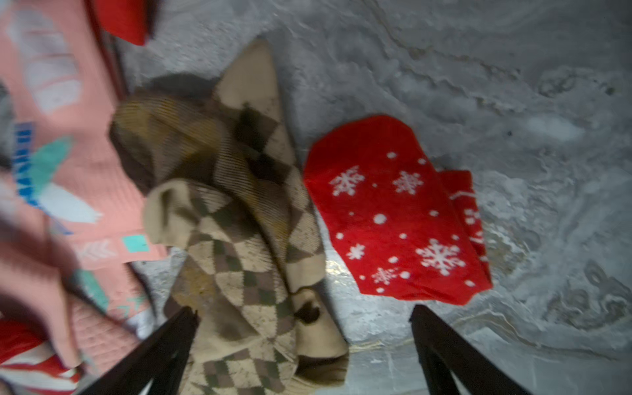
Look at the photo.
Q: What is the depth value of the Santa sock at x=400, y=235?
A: 0.150 m
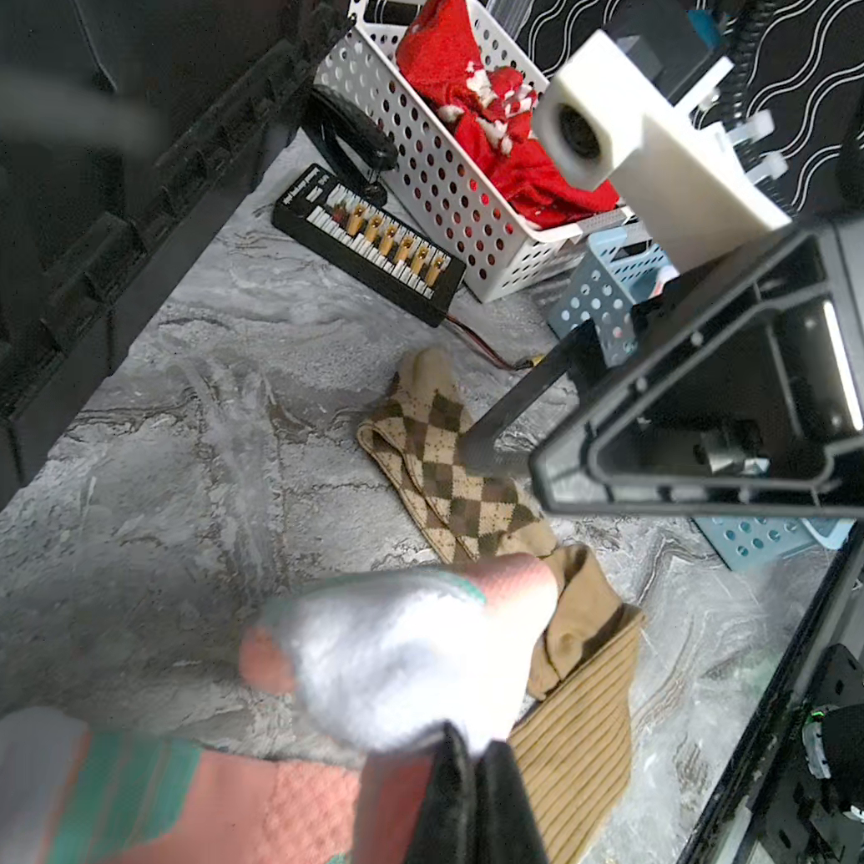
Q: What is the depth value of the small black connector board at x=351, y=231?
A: 0.425 m
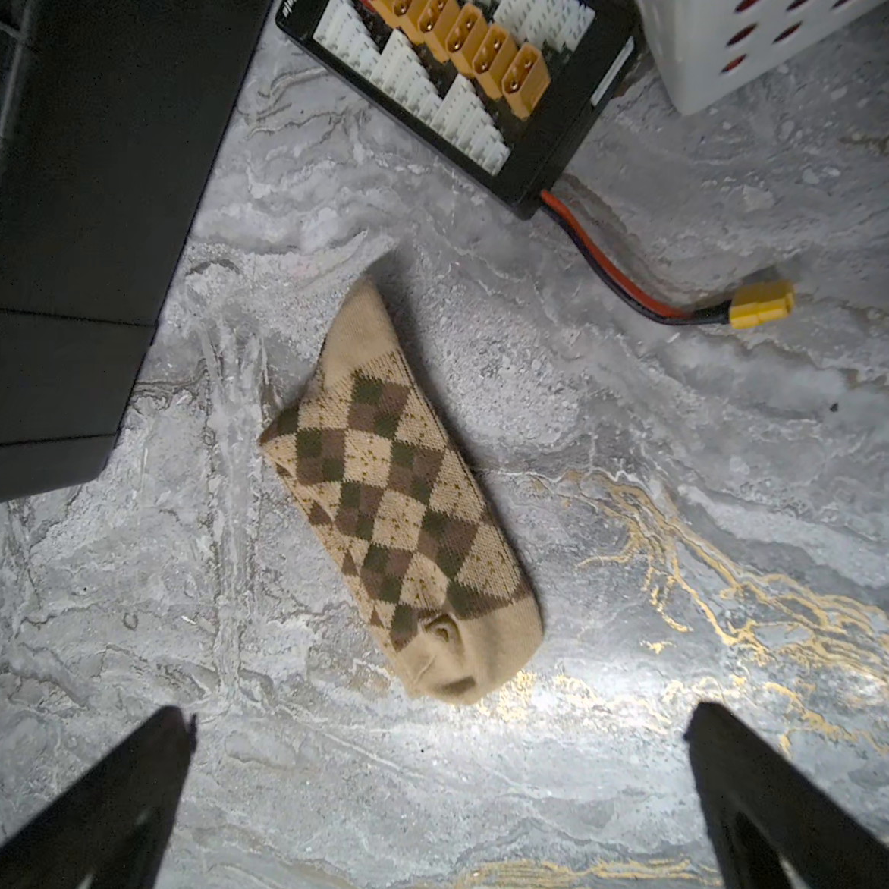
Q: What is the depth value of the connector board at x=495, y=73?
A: 0.185 m
